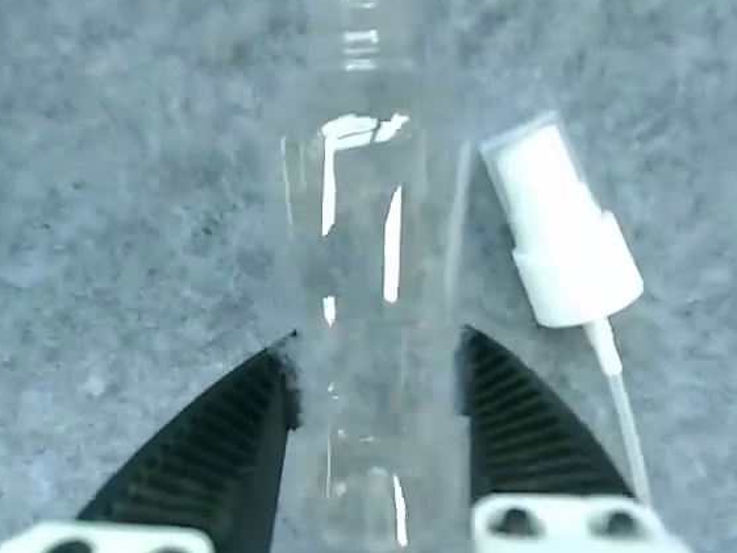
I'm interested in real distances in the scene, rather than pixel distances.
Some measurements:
pixel column 199, row 256 → pixel column 687, row 212 length: 11.1 cm.
sensor-to-pixel column 199, row 256 distance: 14.0 cm.
closer: pixel column 130, row 29 or pixel column 566, row 483: Pixel column 566, row 483.
pixel column 109, row 223 distance from lens: 13.9 cm.
distance camera to pixel column 84, row 175: 13.5 cm.
pixel column 687, row 212 distance to camera: 13.3 cm.
